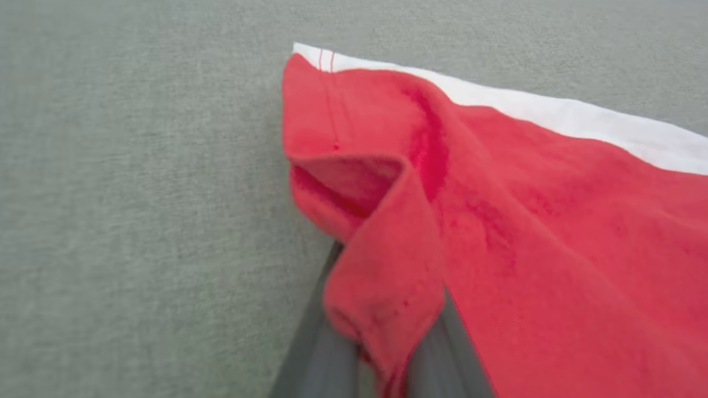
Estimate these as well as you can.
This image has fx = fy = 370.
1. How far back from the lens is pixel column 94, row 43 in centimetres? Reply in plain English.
The distance between the camera and pixel column 94, row 43 comes out to 18.6cm.
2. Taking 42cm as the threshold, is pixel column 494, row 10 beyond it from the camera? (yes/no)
no
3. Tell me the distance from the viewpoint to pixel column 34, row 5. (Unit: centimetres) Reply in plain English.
From the lens, pixel column 34, row 5 is about 19.9cm away.
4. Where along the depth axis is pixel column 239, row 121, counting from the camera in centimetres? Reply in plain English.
Pixel column 239, row 121 sits 16.8cm from the camera.
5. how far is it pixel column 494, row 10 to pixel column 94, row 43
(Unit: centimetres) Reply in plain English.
The 3D distance between pixel column 494, row 10 and pixel column 94, row 43 comes to 24.7cm.
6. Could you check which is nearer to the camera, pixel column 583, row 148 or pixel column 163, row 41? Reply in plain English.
Comparing pixel column 583, row 148 with pixel column 163, row 41, the nearer to the camera is pixel column 583, row 148.
